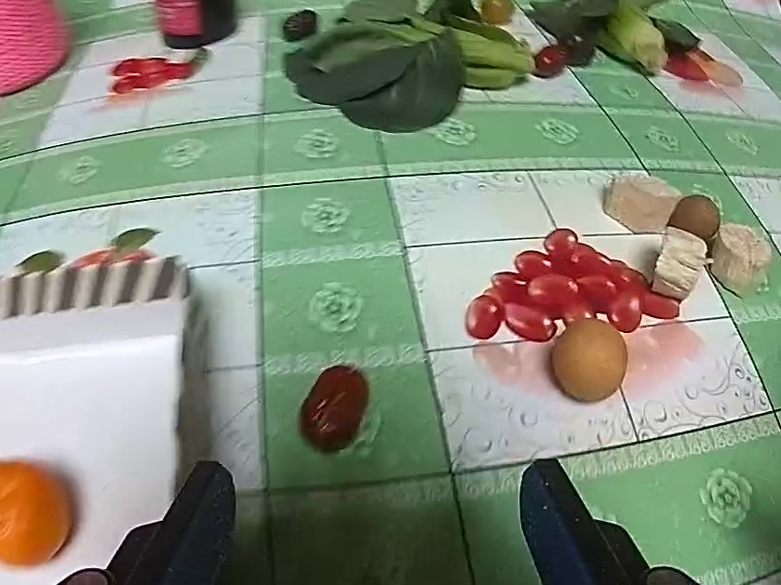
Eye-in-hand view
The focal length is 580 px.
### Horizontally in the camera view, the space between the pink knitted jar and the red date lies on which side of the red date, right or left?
Left.

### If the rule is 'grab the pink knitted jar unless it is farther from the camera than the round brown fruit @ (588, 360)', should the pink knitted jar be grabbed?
No.

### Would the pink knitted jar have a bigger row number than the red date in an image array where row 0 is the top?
No.

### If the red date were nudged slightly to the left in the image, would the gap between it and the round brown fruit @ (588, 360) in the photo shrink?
No.

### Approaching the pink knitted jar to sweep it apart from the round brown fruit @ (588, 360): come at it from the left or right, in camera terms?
Right.

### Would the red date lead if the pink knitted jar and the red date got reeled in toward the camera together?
Yes.

